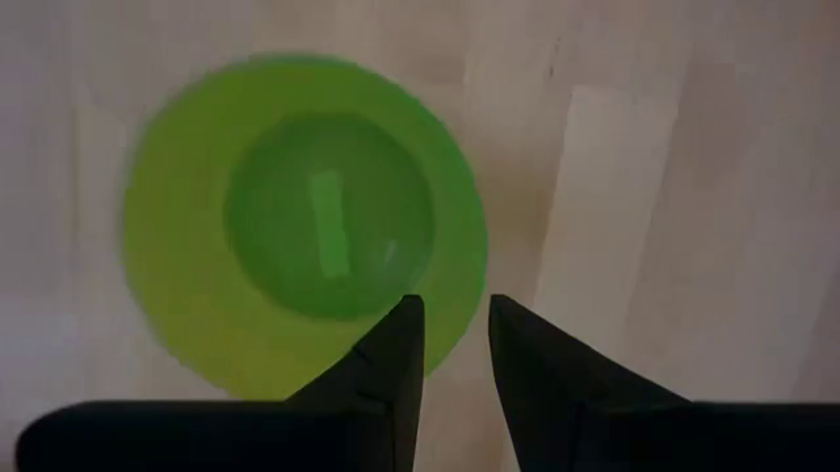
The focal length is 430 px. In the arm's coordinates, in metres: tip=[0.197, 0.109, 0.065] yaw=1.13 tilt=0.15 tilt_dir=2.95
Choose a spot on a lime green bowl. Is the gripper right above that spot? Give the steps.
Lime green bowl: at (303, 223)
Where the gripper would land: (454, 251)
Error right in the picture ≈ -0.062 m
Error up in the picture ≈ 0.012 m
Picture right, in the arm's axes = (cos(yaw), sin(yaw)) = (cos(1.13), sin(1.13)) = (0.427, 0.904)
Picture up, in the arm's axes = (-sin(yaw), cos(yaw)) = (-0.904, 0.427)
Move = error right × picture right + error up × picture up = -0.062 × (0.427, 0.904) + 0.012 × (-0.904, 0.427) = (-0.037, -0.051) m
New position = tip + move = (0.197, 0.109) + (-0.037, -0.051) = (0.160, 0.058) m
Length of the move = √((-0.037)² + (-0.051)²) = 0.063 m
Lined up (within 0.02 m)? 0.063 ≥ 0.02, so no
